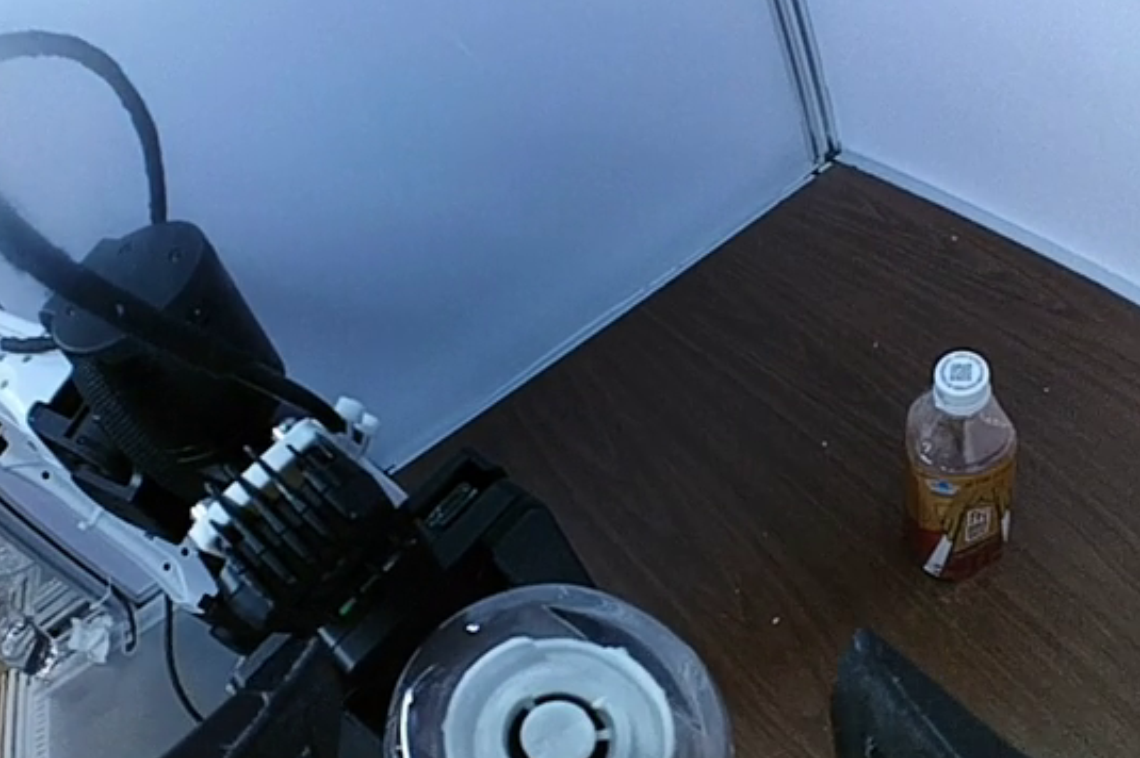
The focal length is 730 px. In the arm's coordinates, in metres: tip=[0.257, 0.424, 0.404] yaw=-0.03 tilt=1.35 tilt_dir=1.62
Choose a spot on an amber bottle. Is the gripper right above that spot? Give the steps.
Amber bottle: pixel (957, 465)
Where the gripper would land: (638, 733)
Error right in the image ≈ 0.123 m
Error up in the image ≈ 0.180 m
Image right, in the arm's axes = (cos(yaw), sin(yaw)) = (cos(-0.03), sin(-0.03)) = (1.000, -0.030)
Image up, in the arm's axes = (-sin(yaw), cos(yaw)) = (0.030, 1.000)
Move = error right × image right + error up × image up = 0.123 × (1.000, -0.030) + 0.180 × (0.030, 1.000) = (0.128, 0.176) m
Goal = tip + move = (0.257, 0.424) + (0.128, 0.176) = (0.385, 0.600) m
Distance to move = √(0.128² + 0.176²) = 0.218 m
Lined up (within 0.02 m)? 0.218 ≥ 0.02, so no
